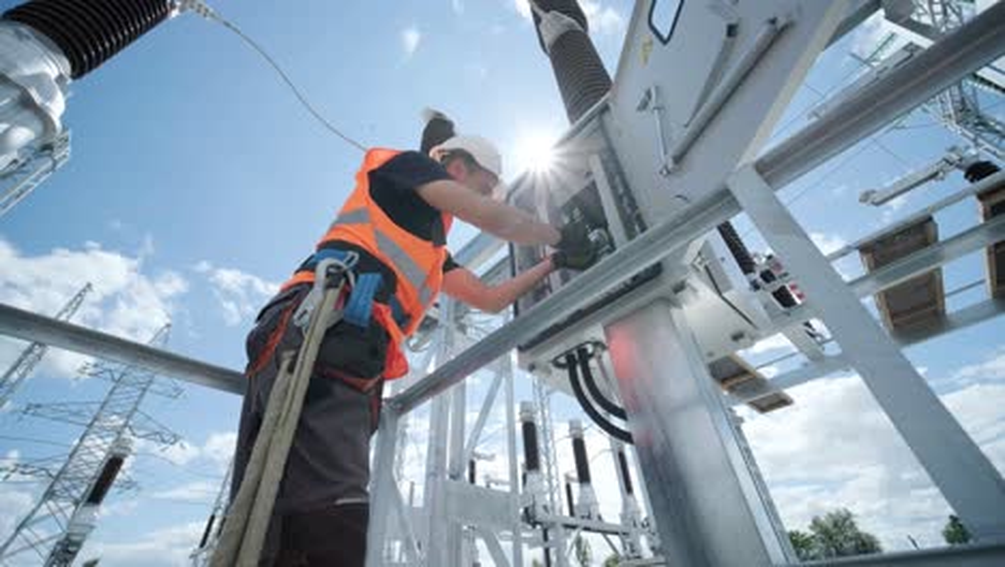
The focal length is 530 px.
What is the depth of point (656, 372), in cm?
168.6
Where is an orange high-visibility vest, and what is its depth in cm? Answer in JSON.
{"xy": [394, 256], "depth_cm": 144.8}
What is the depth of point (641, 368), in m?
1.722
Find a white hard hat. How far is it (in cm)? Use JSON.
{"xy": [477, 151], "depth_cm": 188.9}
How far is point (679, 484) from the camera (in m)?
1.500
